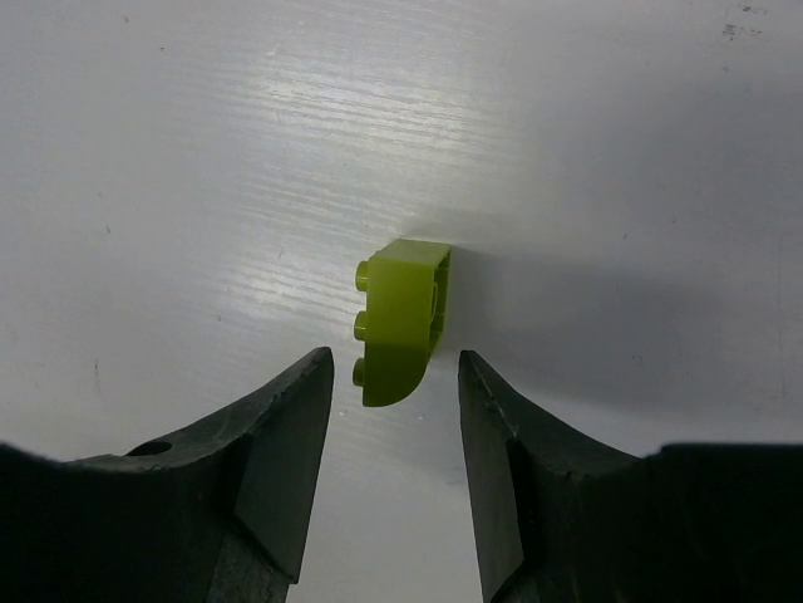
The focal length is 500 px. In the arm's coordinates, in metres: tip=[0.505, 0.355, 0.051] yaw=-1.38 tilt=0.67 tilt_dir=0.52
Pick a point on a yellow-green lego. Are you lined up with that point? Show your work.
Yellow-green lego: at (403, 279)
Where the gripper would land, going straight down: (393, 360)
Offset right in the image: about 0.005 m
Offset up in the image: about 0.027 m
Image right, in the arm's axes = (cos(yaw), sin(yaw)) = (cos(-1.38), sin(-1.38)) = (0.190, -0.982)
Image up, in the arm's axes = (-sin(yaw), cos(yaw)) = (0.982, 0.190)
Move = offset right * image right + offset up * image up = 0.005 * (0.190, -0.982) + 0.027 * (0.982, 0.190) = (0.027, 0.000) m
Target = tip + move = (0.505, 0.355) + (0.027, 0.000) = (0.532, 0.355) m
Distance to move = sqrt(0.027^2 + 0.000^2) = 0.027 m
Lined up (within 0.02 m)? 0.027 >= 0.02, so no
